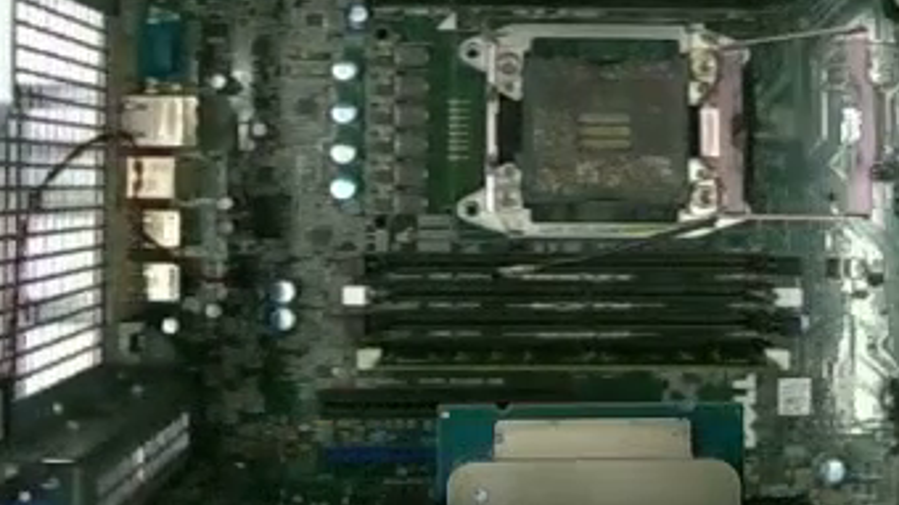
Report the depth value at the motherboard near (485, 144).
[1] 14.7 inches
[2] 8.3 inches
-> [1]
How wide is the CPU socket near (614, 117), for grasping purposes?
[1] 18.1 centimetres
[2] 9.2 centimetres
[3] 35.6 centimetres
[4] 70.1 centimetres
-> [2]
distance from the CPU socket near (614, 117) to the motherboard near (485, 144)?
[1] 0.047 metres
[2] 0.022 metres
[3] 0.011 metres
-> [1]
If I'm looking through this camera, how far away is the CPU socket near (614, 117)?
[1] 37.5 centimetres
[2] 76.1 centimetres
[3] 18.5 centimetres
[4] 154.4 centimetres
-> [1]
